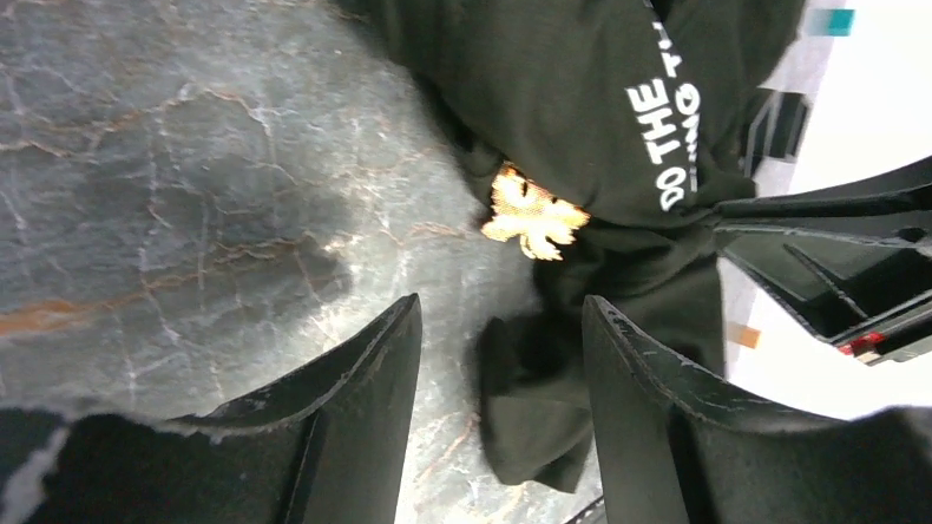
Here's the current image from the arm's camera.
Determine which is closer to the fingertips between the white lettering at (x=665, y=145) and the brooch at (x=535, y=211). Answer: The brooch
